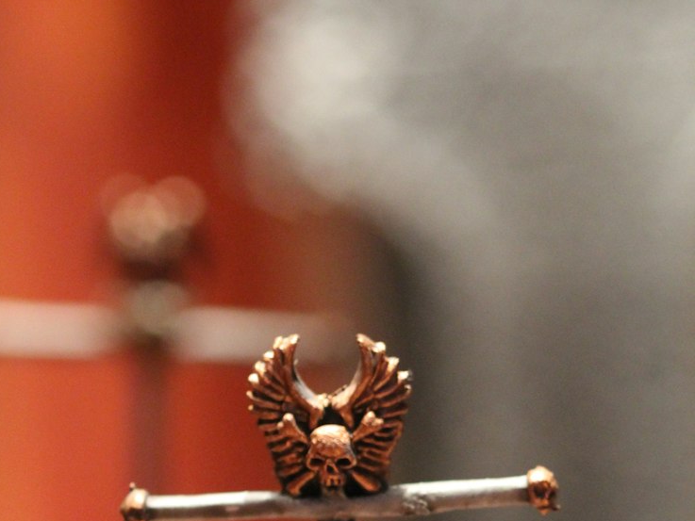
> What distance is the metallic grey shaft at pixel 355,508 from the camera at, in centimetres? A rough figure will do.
about 16 centimeters
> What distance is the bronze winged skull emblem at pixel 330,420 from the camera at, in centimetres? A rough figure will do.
about 16 centimeters
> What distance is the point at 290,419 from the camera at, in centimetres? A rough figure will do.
about 16 centimeters
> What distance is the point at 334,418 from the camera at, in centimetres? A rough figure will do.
about 16 centimeters
